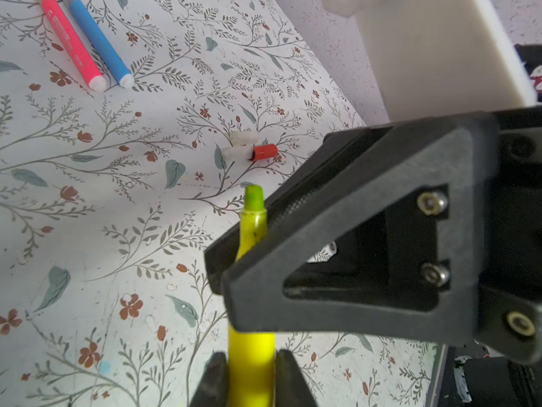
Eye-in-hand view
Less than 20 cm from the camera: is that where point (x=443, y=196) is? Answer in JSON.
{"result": true}

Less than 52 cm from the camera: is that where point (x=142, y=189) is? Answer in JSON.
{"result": true}

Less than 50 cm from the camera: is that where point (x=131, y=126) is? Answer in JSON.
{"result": true}

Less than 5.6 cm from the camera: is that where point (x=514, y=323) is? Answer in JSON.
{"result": false}

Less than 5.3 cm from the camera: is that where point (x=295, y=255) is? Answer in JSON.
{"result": false}

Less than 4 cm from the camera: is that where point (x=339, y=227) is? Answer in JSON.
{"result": false}

